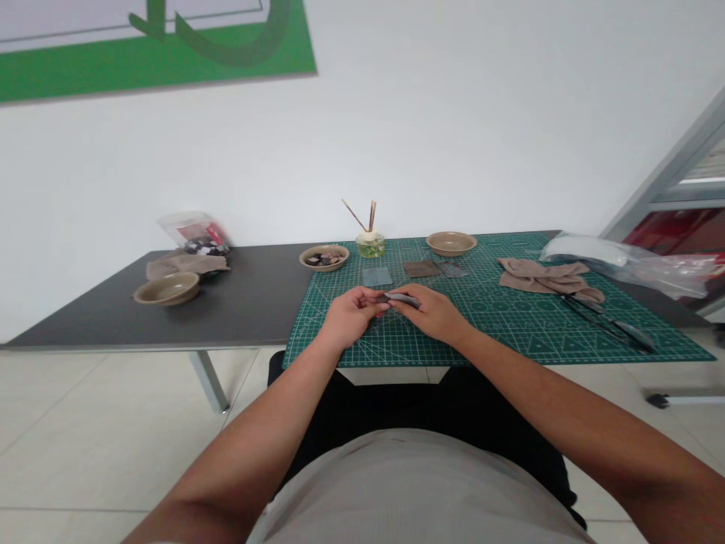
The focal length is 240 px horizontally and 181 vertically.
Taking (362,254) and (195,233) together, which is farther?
(195,233)

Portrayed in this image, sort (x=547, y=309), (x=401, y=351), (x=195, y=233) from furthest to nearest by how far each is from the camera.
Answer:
(x=195, y=233), (x=547, y=309), (x=401, y=351)

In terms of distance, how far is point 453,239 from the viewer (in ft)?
1.83

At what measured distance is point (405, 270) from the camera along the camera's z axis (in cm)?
52.6

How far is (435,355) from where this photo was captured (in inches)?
13.70

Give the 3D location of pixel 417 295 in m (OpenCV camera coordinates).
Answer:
(0.081, 0.046, 0.341)

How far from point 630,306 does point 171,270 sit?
0.92 metres

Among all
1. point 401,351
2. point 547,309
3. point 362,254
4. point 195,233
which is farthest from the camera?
point 195,233

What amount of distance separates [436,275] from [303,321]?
296 mm

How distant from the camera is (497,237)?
24.28 inches

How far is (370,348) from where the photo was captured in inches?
14.35

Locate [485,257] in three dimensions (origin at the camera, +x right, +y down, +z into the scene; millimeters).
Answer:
(288, -46, 541)

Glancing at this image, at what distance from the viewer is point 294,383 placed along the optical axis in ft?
0.96

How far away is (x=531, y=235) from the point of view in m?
0.61

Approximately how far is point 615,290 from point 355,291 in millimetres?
477

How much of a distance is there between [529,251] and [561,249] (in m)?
0.06

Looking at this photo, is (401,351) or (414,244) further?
(414,244)

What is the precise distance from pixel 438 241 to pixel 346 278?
0.25 metres

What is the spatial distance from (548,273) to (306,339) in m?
0.48

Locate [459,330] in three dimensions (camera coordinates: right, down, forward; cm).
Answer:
(13.2, 10.5, 31.4)

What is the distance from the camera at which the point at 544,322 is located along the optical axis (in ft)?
1.22

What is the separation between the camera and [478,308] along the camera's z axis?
1.333 ft
